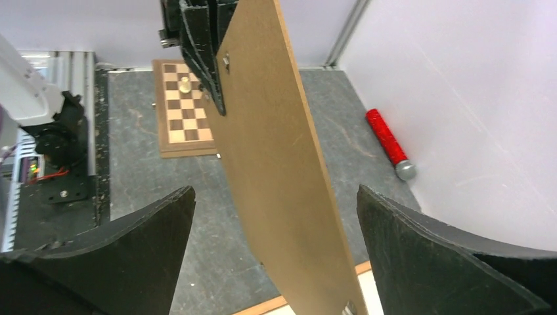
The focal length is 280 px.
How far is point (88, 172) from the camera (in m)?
0.544
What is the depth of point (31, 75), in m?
0.392
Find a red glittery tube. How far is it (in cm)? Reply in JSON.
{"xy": [404, 168], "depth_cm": 73.1}
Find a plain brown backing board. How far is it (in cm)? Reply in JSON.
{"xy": [263, 134], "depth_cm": 21.3}
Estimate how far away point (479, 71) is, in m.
0.575
